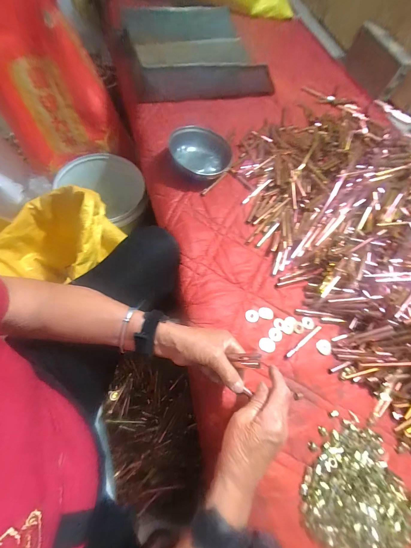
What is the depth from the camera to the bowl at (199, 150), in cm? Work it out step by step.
Opposite edges: (169, 153), (232, 153)
Physical span across the line of sight ≈ 14.6 cm
Apparent span = 232 - 169 = 63 px
Focal length ≈ 240 px
Distance from the camera = focal length × physical span / apparent span = 240 × 14.6 / 63 = 55.6 cm
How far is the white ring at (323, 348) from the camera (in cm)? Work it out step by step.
Opposite edges: (323, 339), (323, 355)
Physical span across the line of sight ≈ 2.9 cm
Apparent span = 355 - 339 = 16 px
Distance from the camera = focal length × physical span / apparent span = 240 × 2.9 / 16 = 43.5 cm
